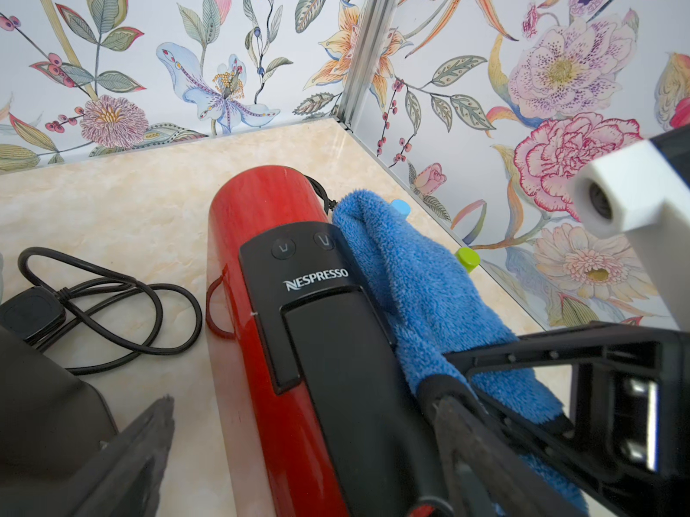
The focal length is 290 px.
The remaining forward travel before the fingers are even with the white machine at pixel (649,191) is 48 mm.
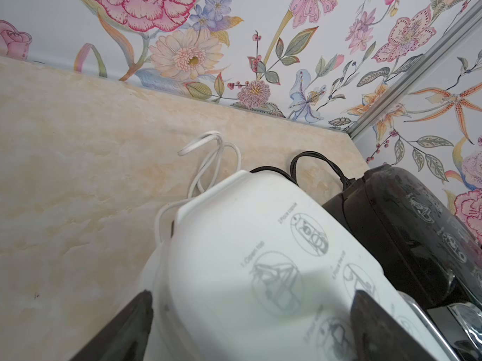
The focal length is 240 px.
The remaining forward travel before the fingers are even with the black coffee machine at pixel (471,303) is 42 mm.
